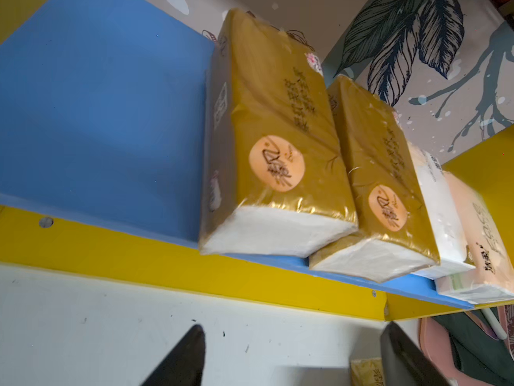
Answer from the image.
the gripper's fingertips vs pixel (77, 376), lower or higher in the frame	higher
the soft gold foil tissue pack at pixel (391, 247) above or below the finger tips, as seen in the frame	above
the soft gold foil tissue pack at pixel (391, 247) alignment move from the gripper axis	right by 0.065 m, down by 0.026 m
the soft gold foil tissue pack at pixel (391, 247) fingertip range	0.103 m
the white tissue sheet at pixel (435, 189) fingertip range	0.237 m
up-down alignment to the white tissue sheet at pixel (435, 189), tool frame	down by 0.040 m
